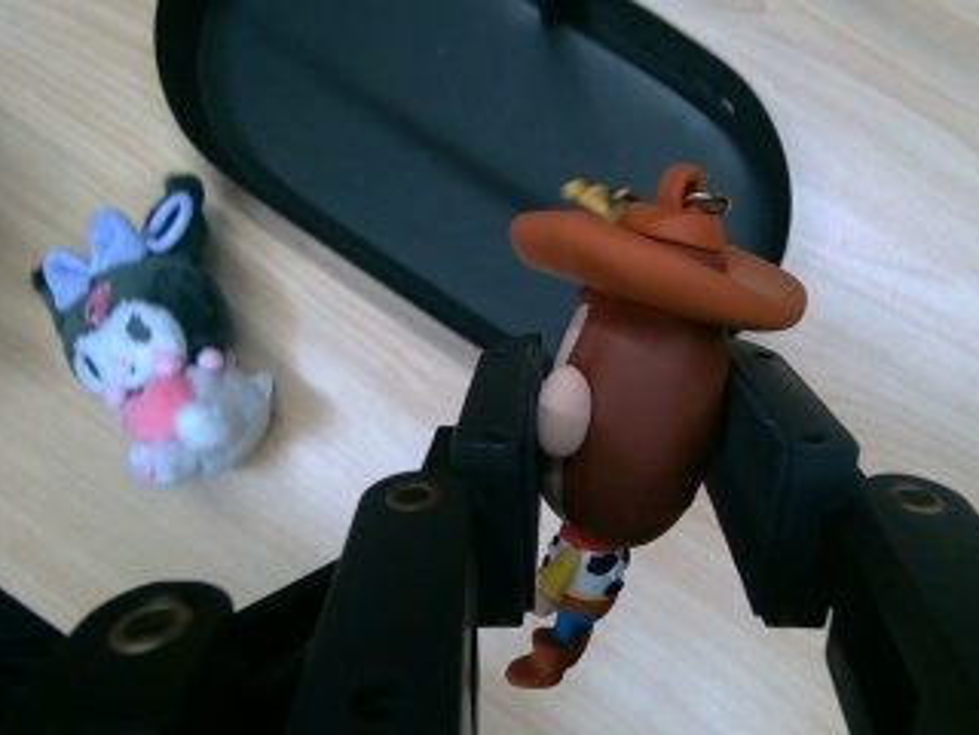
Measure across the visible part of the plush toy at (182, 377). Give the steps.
Actual size ≈ 11.5 cm
Edges: (106, 211), (223, 467)
Size in pixels = √((223 − 106)² + (467 − 211)²) = 281 px
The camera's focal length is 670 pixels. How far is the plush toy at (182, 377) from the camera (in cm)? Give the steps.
Depth = focal length × actual size / size in pixels = 670 × 11.5 / 281 = 27.4 cm
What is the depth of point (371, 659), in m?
0.051
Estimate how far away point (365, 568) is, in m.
0.061
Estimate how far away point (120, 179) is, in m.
0.321
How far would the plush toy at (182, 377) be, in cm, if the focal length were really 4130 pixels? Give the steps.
Depth = focal length × actual size / size in pixels = 4130 × 11.5 / 281 = 169.0 cm
